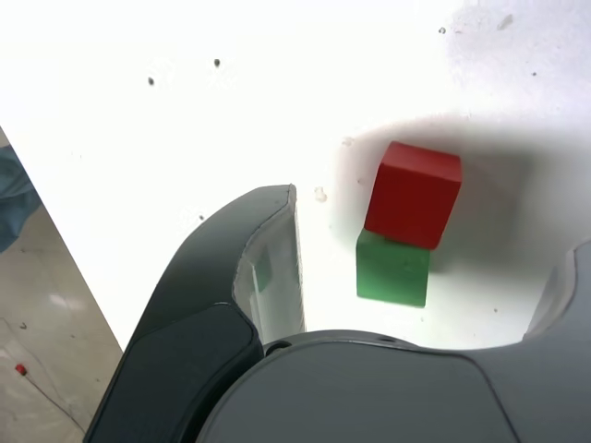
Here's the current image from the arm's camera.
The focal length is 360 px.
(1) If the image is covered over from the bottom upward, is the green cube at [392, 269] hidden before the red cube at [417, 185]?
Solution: Yes.
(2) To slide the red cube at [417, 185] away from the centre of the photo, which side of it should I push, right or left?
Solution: Left.
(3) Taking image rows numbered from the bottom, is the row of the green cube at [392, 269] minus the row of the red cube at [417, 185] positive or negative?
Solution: Negative.
